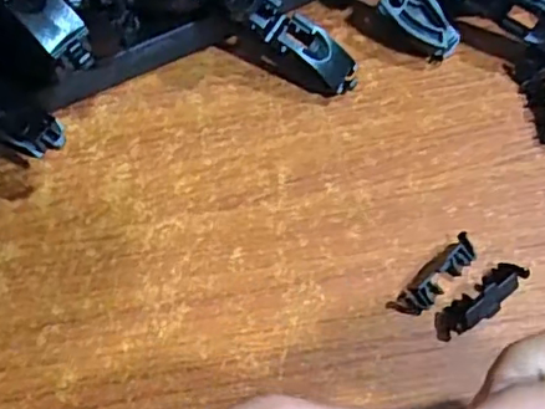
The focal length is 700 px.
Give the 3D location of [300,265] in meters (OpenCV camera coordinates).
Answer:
(0.011, 0.024, 0.269)

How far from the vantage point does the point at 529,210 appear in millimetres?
276

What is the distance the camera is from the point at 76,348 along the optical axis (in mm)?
255

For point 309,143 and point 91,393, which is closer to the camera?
point 91,393

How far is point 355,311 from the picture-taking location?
25.8cm

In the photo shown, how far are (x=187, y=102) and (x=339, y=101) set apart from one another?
67 mm

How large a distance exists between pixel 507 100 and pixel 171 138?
14.6 centimetres

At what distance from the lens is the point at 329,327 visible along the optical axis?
25.5cm

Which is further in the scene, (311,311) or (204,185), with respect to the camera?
(204,185)

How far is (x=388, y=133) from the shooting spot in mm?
297

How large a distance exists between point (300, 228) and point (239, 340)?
52mm

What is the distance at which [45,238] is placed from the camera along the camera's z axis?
10.95 inches

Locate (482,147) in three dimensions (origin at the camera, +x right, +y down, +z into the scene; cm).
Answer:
(8.7, -2.4, 29.2)

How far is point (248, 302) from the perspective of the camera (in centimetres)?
26.2

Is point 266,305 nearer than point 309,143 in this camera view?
Yes

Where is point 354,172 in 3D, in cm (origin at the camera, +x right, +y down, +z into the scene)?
(3.4, -1.3, 28.9)

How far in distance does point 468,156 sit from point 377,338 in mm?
89

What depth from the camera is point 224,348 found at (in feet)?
0.83

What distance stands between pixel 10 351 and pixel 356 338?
0.13 meters

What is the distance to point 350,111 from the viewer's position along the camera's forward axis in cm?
30.3

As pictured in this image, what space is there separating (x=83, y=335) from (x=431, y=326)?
128 millimetres
